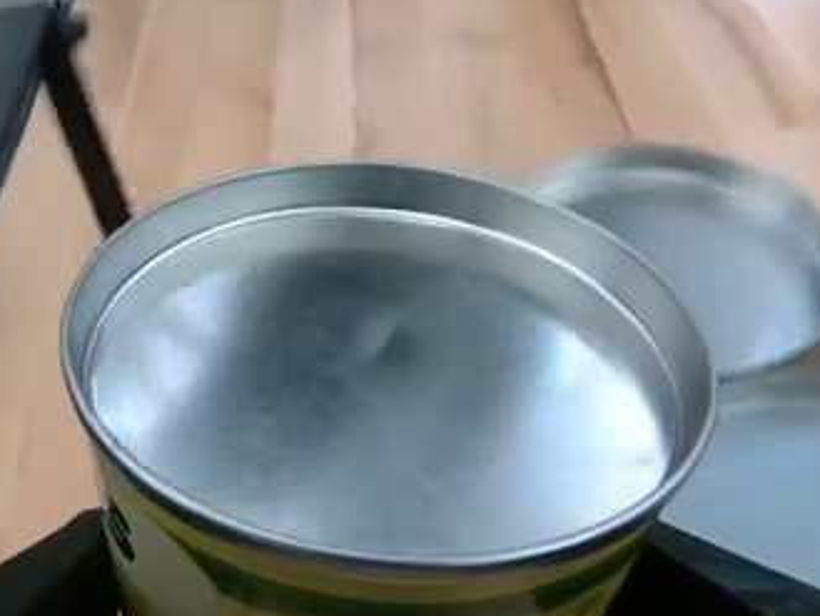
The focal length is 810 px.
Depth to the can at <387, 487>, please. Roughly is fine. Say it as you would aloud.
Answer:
three inches
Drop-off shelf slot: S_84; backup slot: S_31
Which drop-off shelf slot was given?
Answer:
S_84
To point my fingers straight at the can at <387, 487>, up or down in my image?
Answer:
up
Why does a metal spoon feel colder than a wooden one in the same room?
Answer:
Metal conducts heat away from your hand faster than wood does.
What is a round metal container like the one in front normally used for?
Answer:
Storing food or other goods
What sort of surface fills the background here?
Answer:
Light wood
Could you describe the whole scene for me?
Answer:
A round metal tin with a shiny silver top and a yellow and green printed side stands in the foreground, with dark gripper parts around its lower edge. Behind it on the right is a blurry, round silver piece that looks like a lid. The background is a light wooden surface, with a dark object at the upper left.
